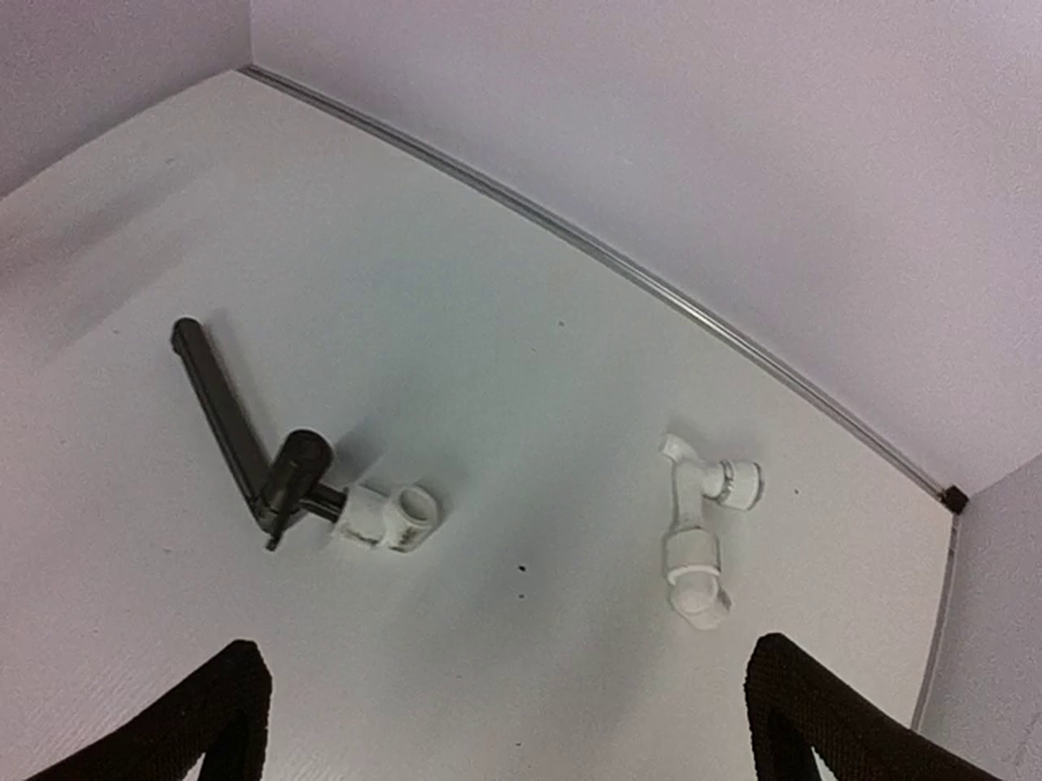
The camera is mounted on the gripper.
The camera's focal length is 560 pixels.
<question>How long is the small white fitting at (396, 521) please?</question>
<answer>6.3 cm</answer>
